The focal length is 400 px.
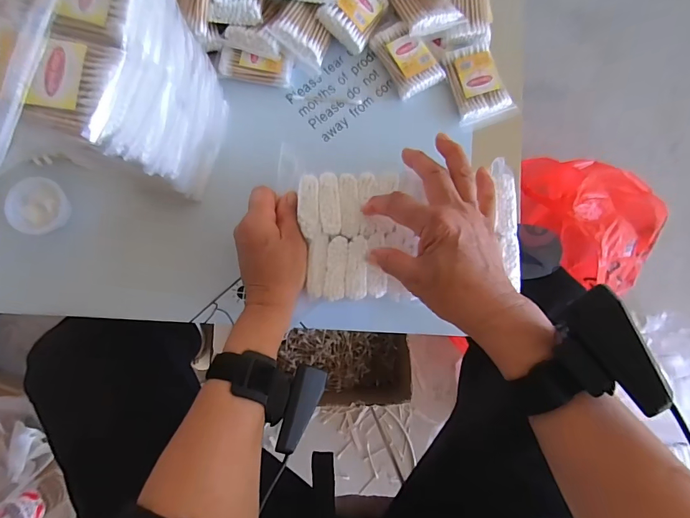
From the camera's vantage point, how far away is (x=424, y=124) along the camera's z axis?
0.438 meters

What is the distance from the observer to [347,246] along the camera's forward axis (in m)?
0.352

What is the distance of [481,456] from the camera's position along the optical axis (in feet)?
1.225

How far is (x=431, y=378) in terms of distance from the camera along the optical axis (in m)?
0.883

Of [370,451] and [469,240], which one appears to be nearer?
[469,240]

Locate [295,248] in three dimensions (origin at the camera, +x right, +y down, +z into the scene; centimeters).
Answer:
(-4.3, -0.9, 34.7)

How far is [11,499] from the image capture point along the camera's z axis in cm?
69.1

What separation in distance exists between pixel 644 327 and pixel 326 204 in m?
0.890

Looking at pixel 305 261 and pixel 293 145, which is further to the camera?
pixel 293 145

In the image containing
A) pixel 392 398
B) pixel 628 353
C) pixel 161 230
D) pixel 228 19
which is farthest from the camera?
pixel 392 398

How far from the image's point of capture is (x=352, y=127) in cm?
44.0

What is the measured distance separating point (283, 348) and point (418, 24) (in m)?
0.609

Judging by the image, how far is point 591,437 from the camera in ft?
0.772

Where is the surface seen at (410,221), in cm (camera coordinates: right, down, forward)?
(4.8, -2.8, 29.9)

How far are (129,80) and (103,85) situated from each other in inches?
0.76

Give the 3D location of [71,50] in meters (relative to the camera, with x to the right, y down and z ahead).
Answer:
(-0.155, -0.118, 0.229)

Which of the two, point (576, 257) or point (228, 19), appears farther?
point (576, 257)

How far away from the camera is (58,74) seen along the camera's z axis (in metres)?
0.230

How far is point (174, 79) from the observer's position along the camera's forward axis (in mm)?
290

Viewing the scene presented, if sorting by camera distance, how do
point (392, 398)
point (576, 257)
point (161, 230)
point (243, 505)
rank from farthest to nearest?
point (576, 257)
point (392, 398)
point (161, 230)
point (243, 505)

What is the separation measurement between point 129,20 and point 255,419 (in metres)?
0.268

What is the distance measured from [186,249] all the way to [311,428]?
517 millimetres

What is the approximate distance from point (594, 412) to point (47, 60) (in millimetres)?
372
